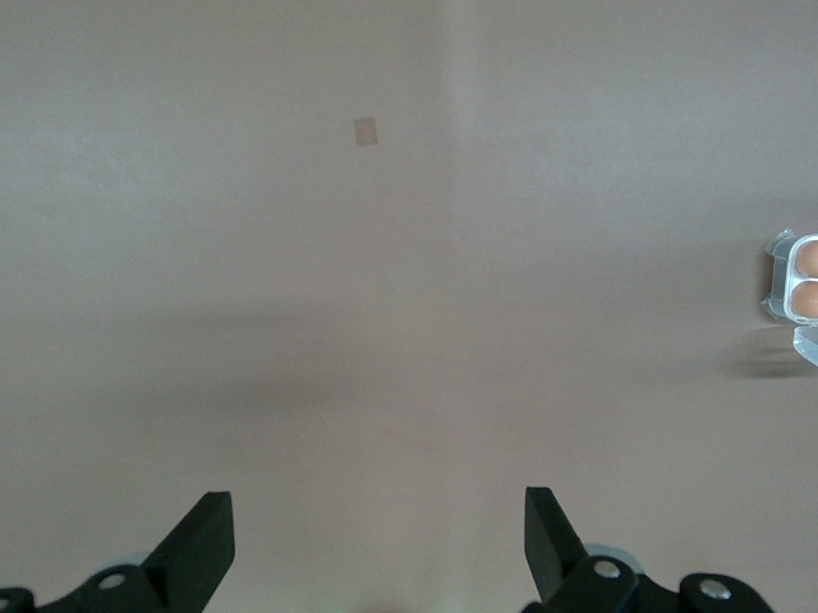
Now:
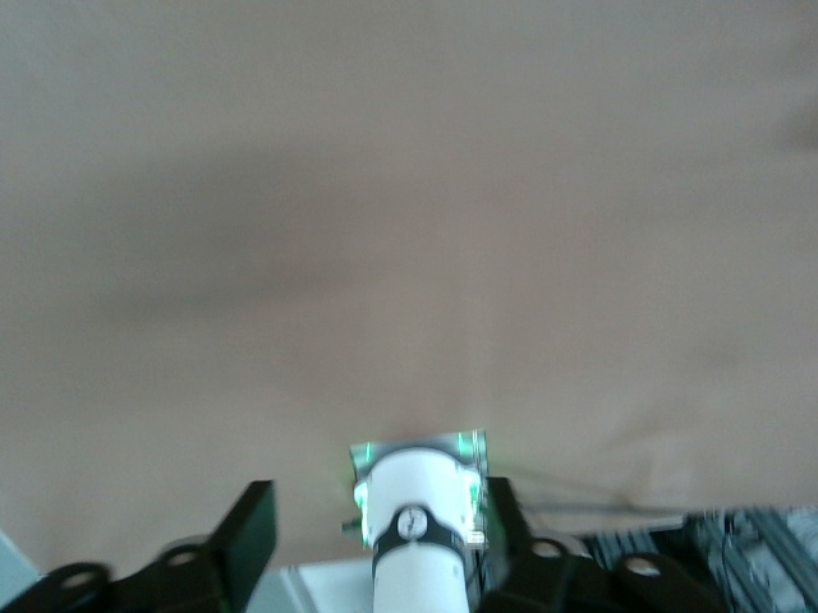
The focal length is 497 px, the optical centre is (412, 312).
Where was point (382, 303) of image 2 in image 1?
[376, 468]
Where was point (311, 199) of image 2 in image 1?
[331, 369]
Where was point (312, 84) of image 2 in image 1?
[350, 282]
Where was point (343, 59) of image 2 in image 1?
[377, 267]
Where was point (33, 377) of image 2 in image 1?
[33, 496]
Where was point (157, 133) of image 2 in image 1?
[219, 300]
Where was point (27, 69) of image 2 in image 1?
[137, 243]
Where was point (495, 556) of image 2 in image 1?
on the gripper
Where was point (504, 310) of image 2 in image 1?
[486, 490]
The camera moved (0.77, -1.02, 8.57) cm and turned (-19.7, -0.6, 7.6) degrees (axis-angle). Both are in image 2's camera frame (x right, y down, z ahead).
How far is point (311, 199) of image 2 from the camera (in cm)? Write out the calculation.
Same point in image 1: (331, 369)
Lens distortion: small
Without the rotation = (331, 369) rotated by (19.7, 0.6, -7.6) degrees = (332, 207)
Parallax in x = 332 - 311 = 21 px
Pixels from centre = 332 - 412 = -80 px
Depth = (focal length * move right - pixels from centre * move ahead) / parallax = (497 * 0.77 - (-80) * 8.57) / 21 = (382.69 - (-685.6)) / 21 = 1068.29 / 21 = 50.9 cm
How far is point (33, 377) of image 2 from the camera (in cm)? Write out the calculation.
Same point in image 1: (33, 496)
Lens distortion: small
Without the rotation = (33, 496) rotated by (19.7, 0.6, -7.6) degrees = (84, 360)
Parallax in x = 84 - 33 = 51 px
Pixels from centre = 84 - 412 = -328 px
Depth = (focal length * move right - pixels from centre * move ahead) / parallax = (497 * 0.77 - (-328) * 8.57) / 51 = (382.69 - (-2810.96)) / 51 = 3193.65 / 51 = 62.6 cm
